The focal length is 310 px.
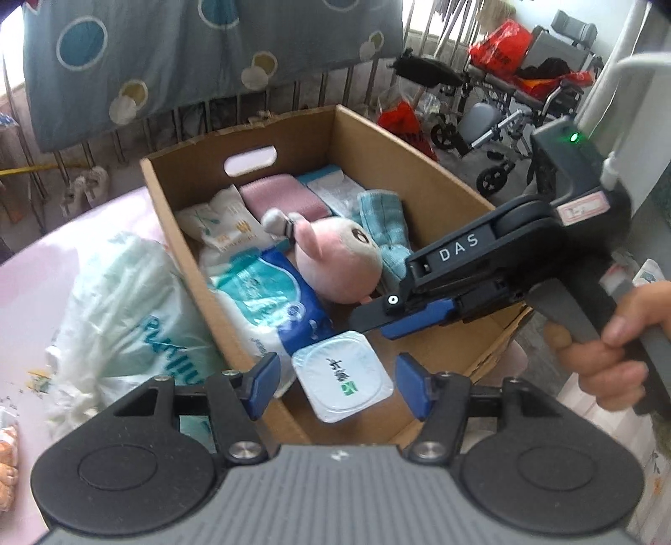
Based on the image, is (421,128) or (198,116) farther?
(421,128)

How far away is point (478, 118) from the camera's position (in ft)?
3.69

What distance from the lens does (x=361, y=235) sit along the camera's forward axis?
28.8 cm

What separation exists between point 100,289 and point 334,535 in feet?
0.79

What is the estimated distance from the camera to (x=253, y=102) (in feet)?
4.25

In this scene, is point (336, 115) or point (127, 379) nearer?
point (127, 379)

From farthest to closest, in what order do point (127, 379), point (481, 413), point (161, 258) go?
point (161, 258) → point (127, 379) → point (481, 413)

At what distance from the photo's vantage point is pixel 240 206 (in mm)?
359

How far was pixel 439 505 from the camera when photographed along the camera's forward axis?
4.3cm

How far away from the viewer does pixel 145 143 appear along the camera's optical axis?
1.15 meters

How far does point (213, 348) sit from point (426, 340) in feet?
0.65

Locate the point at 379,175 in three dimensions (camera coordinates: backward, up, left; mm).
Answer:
(-385, 138, -50)

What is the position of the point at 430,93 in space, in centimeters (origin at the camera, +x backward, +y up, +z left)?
(-154.7, 111.7, -52.4)

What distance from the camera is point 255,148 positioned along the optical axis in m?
0.37

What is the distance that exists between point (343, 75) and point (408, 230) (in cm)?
147.0

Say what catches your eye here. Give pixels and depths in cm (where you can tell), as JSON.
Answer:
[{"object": "small yoghurt cup", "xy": [342, 377]}, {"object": "pink roll", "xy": [281, 199], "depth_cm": 37.8}, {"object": "white plastic bag", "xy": [125, 302], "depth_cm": 20.0}, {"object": "blue-and-white tissue pack", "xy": [273, 302], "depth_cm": 27.1}, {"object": "cardboard box", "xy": [419, 167], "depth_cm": 32.3}, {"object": "pink table", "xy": [63, 251]}]

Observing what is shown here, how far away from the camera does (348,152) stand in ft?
1.36

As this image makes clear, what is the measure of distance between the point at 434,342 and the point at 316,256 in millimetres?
145
